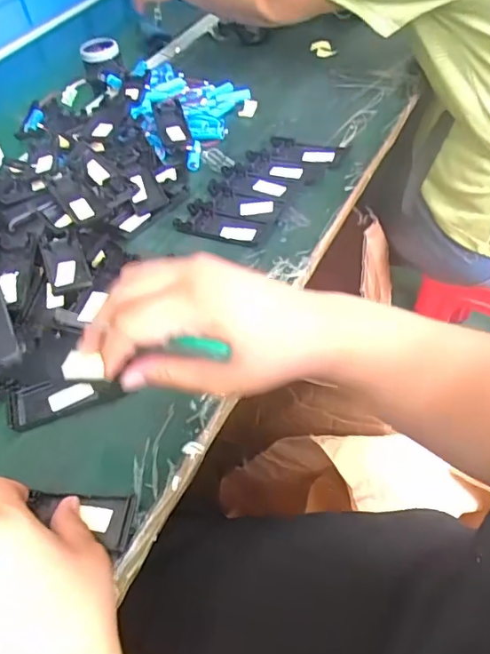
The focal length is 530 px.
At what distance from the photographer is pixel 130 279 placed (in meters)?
0.332

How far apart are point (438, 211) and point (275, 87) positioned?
0.968 ft

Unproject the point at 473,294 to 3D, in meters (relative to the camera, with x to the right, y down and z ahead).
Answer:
(0.385, -0.054, 0.899)

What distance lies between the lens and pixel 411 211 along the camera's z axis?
82.7 centimetres

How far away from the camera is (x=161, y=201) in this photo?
0.591 m

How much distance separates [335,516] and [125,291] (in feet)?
1.165

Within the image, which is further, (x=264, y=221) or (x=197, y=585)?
(x=264, y=221)

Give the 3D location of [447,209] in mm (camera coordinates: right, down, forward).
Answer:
(296, -171, 784)

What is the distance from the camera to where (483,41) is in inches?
24.32

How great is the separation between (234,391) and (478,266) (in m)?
0.614

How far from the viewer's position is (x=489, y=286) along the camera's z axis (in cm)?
87.1

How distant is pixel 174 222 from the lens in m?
0.559

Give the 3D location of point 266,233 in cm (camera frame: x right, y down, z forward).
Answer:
(2.2, -9.5, 54.5)

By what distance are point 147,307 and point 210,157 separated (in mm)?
409

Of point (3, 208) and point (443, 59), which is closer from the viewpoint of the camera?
point (3, 208)

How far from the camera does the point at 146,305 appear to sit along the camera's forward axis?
30.8cm

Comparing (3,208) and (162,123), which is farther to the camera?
(162,123)

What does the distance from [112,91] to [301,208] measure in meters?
0.394

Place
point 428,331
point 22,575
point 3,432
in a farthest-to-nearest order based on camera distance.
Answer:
point 3,432, point 428,331, point 22,575

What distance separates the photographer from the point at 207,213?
573 millimetres

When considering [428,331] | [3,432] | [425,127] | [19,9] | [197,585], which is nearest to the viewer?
[428,331]

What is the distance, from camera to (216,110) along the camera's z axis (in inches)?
28.37

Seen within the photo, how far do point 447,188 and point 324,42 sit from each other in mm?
299
